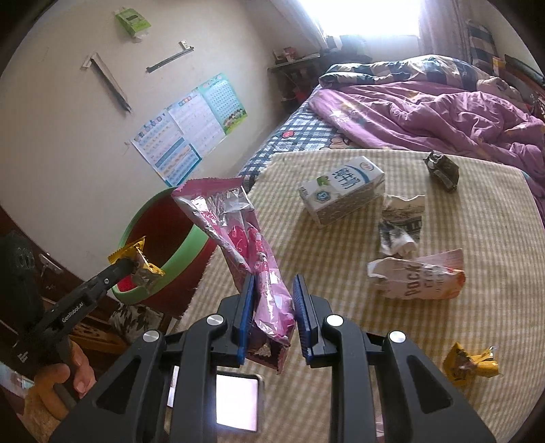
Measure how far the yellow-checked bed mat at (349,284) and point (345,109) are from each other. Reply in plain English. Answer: The distance is about 1.214 meters.
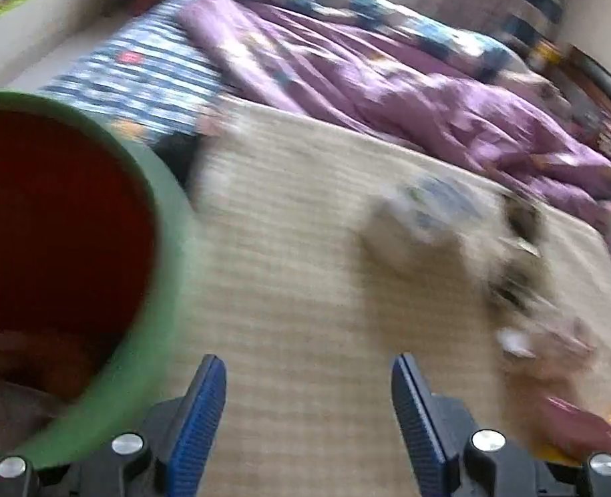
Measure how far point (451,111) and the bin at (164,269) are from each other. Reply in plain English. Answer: The distance is about 1.177 meters.
